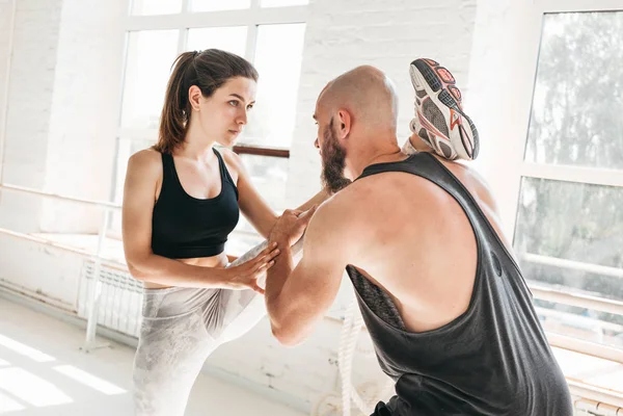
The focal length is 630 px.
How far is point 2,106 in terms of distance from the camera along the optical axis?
5.17m

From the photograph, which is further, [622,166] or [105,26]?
[105,26]

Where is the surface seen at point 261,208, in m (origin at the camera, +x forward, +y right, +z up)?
(2.14, -0.17, 0.00)

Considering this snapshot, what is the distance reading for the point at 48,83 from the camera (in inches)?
191

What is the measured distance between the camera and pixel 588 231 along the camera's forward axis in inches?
112

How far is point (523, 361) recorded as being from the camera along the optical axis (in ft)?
3.98

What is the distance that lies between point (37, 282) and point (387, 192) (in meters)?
4.26

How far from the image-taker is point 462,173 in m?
1.35

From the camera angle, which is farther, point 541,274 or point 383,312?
point 541,274

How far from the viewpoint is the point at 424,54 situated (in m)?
2.92

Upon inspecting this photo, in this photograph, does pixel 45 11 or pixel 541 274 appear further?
pixel 45 11

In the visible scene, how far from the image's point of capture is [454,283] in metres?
1.18

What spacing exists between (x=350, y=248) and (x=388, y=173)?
16cm

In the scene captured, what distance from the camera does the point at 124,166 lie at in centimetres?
507

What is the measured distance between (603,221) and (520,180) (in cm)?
41

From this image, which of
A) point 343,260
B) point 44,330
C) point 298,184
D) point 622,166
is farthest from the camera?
point 44,330

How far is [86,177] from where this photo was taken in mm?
5102

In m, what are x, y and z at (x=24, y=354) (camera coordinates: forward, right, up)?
(3.72, -1.69, -0.86)

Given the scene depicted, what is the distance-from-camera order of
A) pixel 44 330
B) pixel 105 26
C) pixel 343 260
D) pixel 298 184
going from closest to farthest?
pixel 343 260
pixel 298 184
pixel 44 330
pixel 105 26

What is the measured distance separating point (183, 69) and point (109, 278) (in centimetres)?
267

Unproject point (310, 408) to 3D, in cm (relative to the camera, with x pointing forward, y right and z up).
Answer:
(324, 0, -103)

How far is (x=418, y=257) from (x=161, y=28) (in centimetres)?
406

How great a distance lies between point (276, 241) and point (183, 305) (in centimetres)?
38
